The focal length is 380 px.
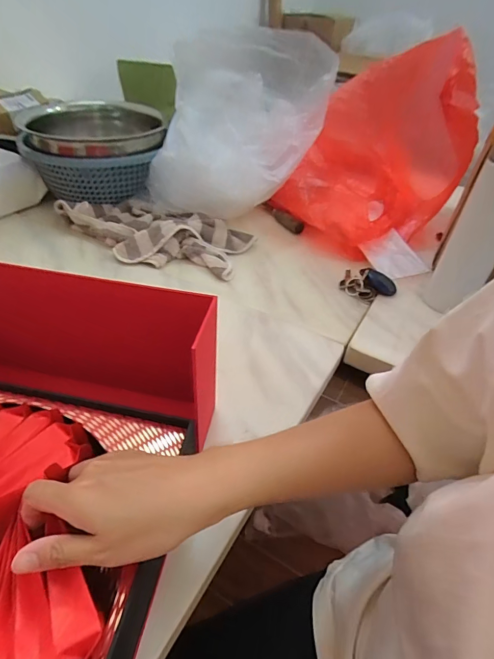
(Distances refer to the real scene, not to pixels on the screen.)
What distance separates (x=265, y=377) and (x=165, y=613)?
0.854ft

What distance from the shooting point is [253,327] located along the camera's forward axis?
0.548 metres

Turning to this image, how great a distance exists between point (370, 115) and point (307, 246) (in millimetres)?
349

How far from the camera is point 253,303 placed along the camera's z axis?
23.34 inches

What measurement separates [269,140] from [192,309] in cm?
49.9

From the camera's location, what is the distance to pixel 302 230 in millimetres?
766

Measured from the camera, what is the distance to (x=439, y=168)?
1.035 meters

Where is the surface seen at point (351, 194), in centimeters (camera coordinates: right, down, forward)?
(20.8, -26.9, 78.7)

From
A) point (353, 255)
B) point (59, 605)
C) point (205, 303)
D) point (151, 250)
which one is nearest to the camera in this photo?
point (59, 605)

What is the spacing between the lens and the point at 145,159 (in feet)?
2.342

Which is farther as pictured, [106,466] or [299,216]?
[299,216]

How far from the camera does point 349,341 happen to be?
1.742ft

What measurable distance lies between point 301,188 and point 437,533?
645mm

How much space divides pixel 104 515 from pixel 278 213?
70.6 centimetres

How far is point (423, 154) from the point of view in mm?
999

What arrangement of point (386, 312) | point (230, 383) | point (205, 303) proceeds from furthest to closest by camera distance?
point (386, 312) → point (230, 383) → point (205, 303)

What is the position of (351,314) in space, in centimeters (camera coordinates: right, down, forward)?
(15.6, -2.1, 58.3)

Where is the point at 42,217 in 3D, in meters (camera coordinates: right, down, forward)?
(-0.403, -0.220, 0.747)

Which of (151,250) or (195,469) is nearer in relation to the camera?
(195,469)

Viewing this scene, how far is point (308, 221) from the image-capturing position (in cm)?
74.0

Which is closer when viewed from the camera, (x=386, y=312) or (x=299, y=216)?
(x=386, y=312)

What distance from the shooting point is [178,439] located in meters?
0.328

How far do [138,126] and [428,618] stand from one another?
3.117ft
